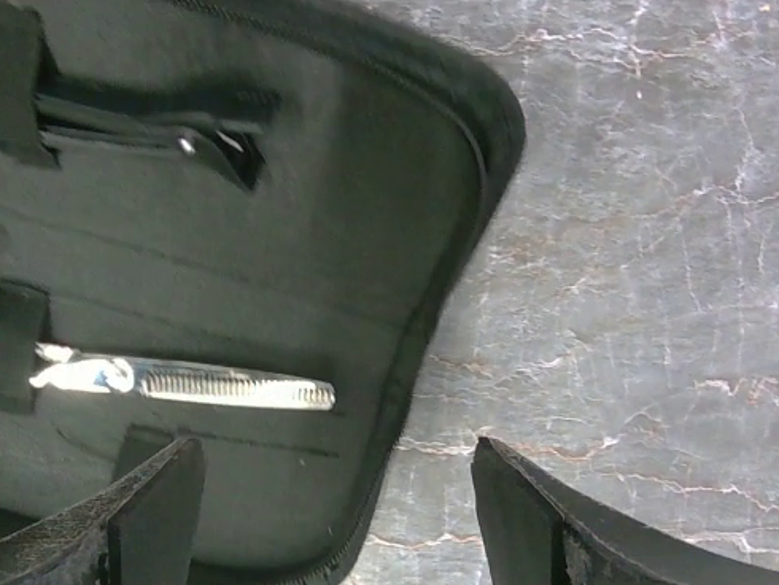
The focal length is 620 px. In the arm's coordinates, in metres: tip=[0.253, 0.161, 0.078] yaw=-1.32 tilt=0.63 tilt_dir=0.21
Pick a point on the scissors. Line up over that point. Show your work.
Scissors: pixel (69, 368)
Going straight down, the gripper lands at: (334, 384)
Error right in the image ≈ -0.089 m
Error up in the image ≈ 0.007 m
Image right, in the arm's axes = (cos(yaw), sin(yaw)) = (cos(-1.32), sin(-1.32)) = (0.248, -0.969)
Image up, in the arm's axes = (-sin(yaw), cos(yaw)) = (0.969, 0.248)
Move = error right × image right + error up × image up = -0.089 × (0.248, -0.969) + 0.007 × (0.969, 0.248) = (-0.015, 0.088) m
New position = tip + move = (0.253, 0.161) + (-0.015, 0.088) = (0.238, 0.249) m
Distance to move = √((-0.015)² + 0.088²) = 0.089 m
Lined up already (within 0.02 m)? 0.089 ≥ 0.02, so no
